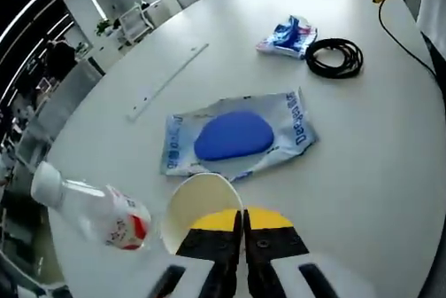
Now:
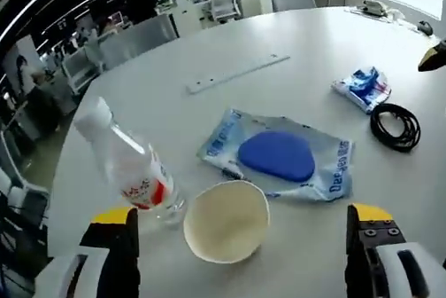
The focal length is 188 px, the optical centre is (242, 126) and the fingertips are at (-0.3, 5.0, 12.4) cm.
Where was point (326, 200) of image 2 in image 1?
[297, 154]
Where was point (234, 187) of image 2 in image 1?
[193, 186]
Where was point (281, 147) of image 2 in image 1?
[233, 127]
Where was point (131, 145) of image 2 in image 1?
[91, 194]
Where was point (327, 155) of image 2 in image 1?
[279, 113]
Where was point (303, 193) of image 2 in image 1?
[272, 159]
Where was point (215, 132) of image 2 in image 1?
[166, 144]
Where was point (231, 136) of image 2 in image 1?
[182, 140]
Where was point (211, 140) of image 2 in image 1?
[166, 153]
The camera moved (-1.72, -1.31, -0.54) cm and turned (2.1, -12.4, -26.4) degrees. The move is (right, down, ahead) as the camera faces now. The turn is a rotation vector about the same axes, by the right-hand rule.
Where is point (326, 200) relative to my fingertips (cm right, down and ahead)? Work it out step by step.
In image 1: (297, 154)
Lens distortion: too large to triangulate
Estimated depth ≈ 19.4 cm
Right of the camera ≈ 10.0 cm
Down from the camera ≈ 8.7 cm
Offset = (right, down, depth) - fingertips = (10.0, 8.7, 19.4) - (-0.3, 5.0, 12.4) = (10.3, 3.7, 7.0) cm
Between the fingers? no
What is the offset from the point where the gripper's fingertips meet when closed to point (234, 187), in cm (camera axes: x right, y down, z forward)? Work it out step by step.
In image 1: (193, 186)
Lens distortion: too large to triangulate
Estimated depth ≈ 15.4 cm
Right of the camera ≈ -0.7 cm
Down from the camera ≈ 5.2 cm
Offset = (right, down, depth) - fingertips = (-0.7, 5.2, 15.4) - (-0.3, 5.0, 12.4) = (-0.4, 0.2, 3.0) cm
Between the fingers? no
